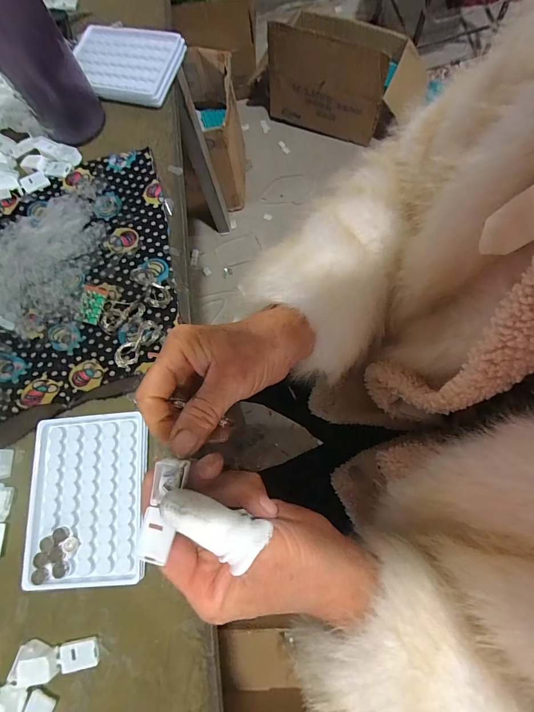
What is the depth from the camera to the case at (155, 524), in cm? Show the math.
Edge pixels: (174, 458), (150, 563)
Real size across the line of sight ≈ 6.2 cm
Size in the image = √((174 - 150)² + (563 - 458)²) = 108 px
Focal length ≈ 340 px
Depth = focal length × real size / size in the image = 340 × 6.2 / 108 = 19.5 cm
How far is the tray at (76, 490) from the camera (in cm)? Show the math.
Edge pixels: (84, 416), (84, 588)
Real size across the line of sight ≈ 14.3 cm
Size in the image = 588 - 416 = 172 px
Depth = focal length × real size / size in the image = 340 × 14.3 / 172 = 28.3 cm
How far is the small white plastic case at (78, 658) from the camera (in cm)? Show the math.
Edge pixels: (57, 662), (99, 652)
Real size across the line of sight ≈ 3.3 cm
Size in the image = √((99 - 57)² + (662 - 652)²) = 43 px
Depth = focal length × real size / size in the image = 340 × 3.3 / 43 = 26.1 cm
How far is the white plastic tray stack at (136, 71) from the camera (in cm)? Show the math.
Edge pixels: (72, 52), (186, 52)
Real size across the line of sight ≈ 13.8 cm
Size in the image = 186 - 72 = 114 px
Depth = focal length × real size / size in the image = 340 × 13.8 / 114 = 41.2 cm
